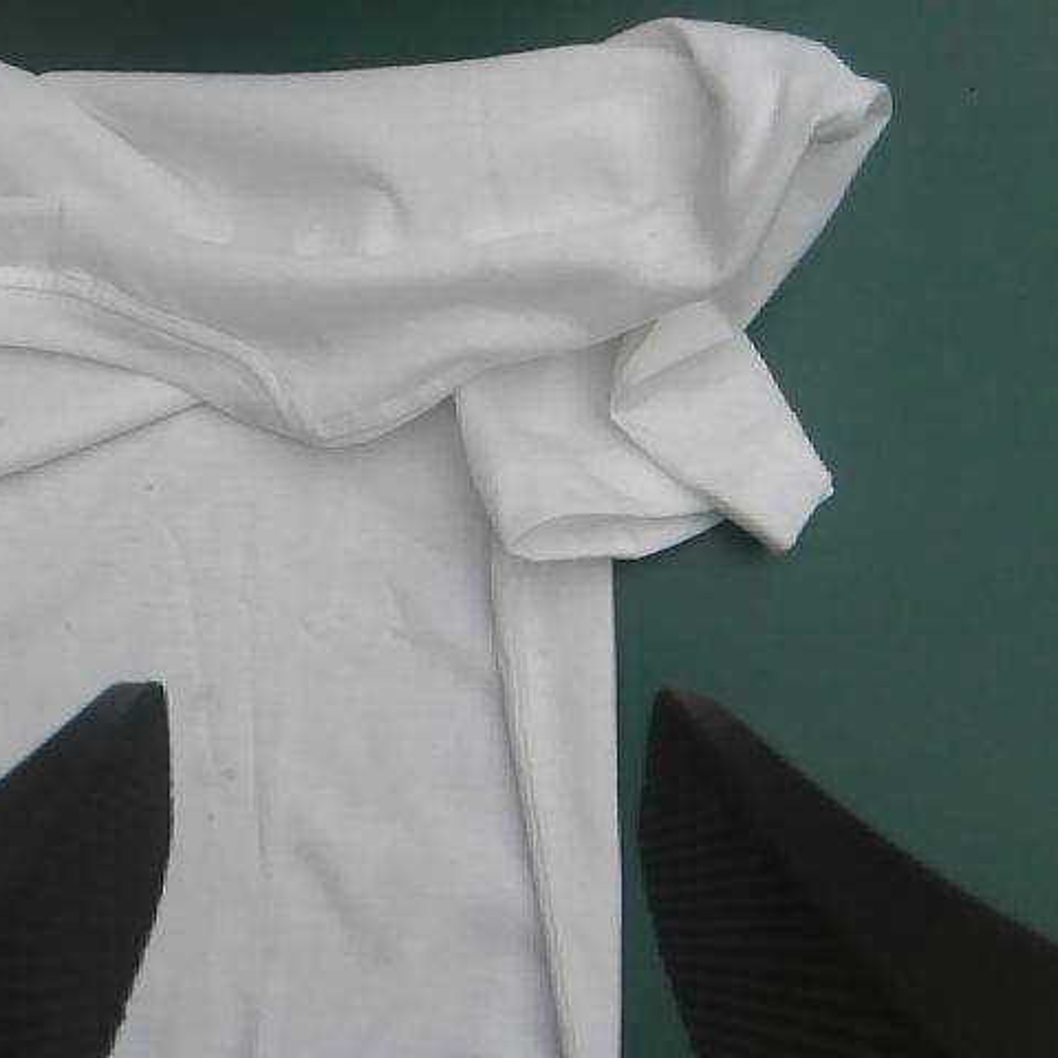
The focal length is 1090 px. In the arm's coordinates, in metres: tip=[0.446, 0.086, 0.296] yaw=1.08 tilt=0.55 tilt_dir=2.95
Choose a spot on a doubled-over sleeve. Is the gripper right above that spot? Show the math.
Doubled-over sleeve: pixel (662, 441)
Where the gripper would land: (519, 698)
Error right in the image ≈ 0.043 m
Error up in the image ≈ 0.075 m
Image right, in the arm's axes = (cos(yaw), sin(yaw)) = (cos(1.08), sin(1.08)) = (0.471, 0.882)
Image up, in the arm's axes = (-sin(yaw), cos(yaw)) = (-0.882, 0.471)
Move = error right · image right + error up · image up = 0.043 · (0.471, 0.882) + 0.075 · (-0.882, 0.471) = (-0.046, 0.073) m
New position = tip + move = (0.446, 0.086) + (-0.046, 0.073) = (0.400, 0.159) m
Distance to move = √((-0.046)² + 0.073²) = 0.086 m
Lined up (within 0.02 m)? 0.086 ≥ 0.02, so no
